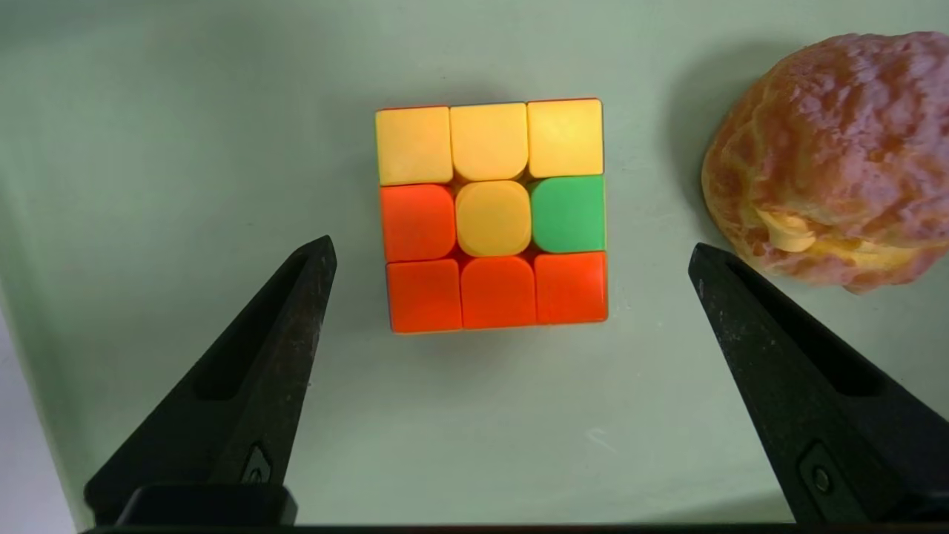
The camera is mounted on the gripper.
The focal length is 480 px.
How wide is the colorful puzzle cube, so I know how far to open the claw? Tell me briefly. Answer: Around 5.5 cm, I'd say.
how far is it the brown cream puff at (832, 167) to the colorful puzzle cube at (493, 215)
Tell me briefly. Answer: roughly 8.7 cm
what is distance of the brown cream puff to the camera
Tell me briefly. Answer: 12.0 cm.
